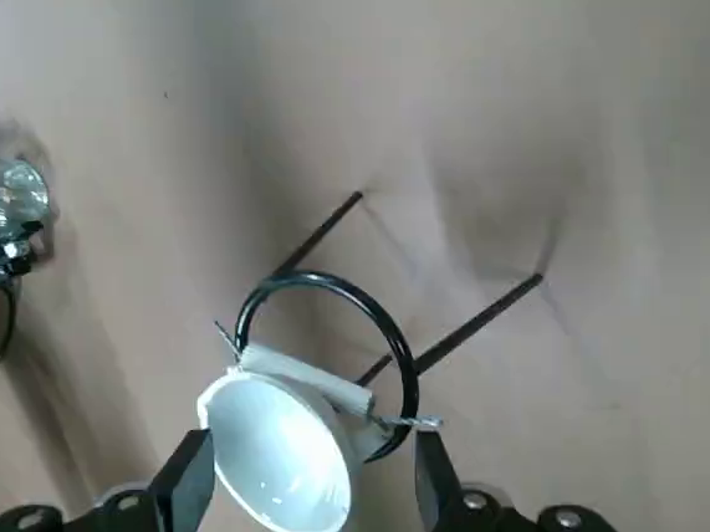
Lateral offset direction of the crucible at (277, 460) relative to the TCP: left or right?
Left, no doubt.
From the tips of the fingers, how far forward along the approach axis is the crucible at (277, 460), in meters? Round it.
That'd be 0.02 m.
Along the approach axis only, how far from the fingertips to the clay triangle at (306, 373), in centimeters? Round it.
I'd say 3 cm.
